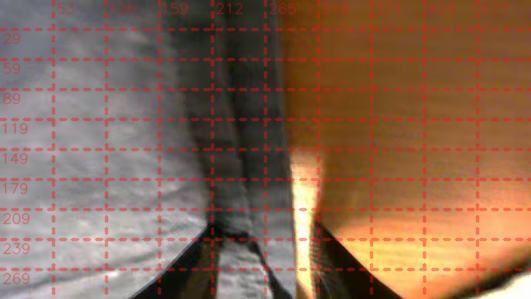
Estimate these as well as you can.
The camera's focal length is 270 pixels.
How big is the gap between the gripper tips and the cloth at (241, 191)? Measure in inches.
0.9 in.
